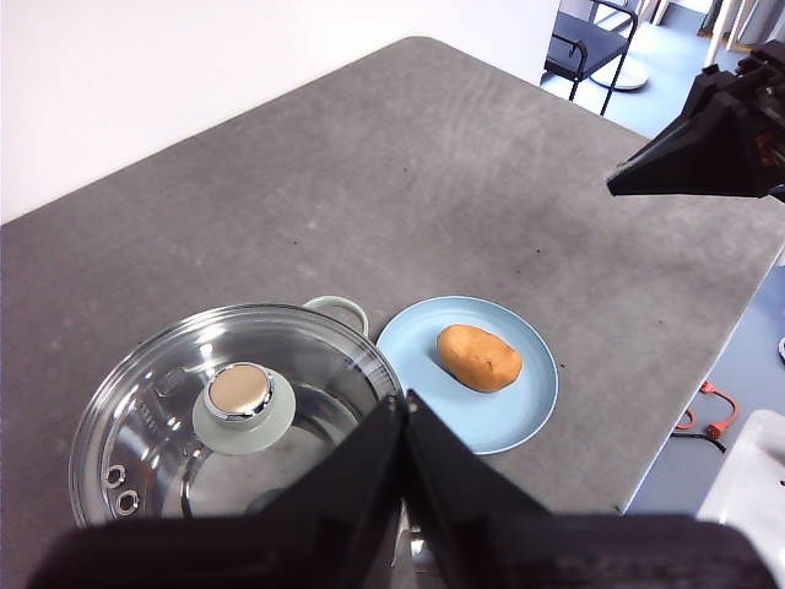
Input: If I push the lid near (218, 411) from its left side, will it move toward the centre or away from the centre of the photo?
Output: toward the centre
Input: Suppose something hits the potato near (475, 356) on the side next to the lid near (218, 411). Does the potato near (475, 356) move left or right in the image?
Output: right
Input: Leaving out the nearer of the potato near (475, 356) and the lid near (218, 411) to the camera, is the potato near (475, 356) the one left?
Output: yes
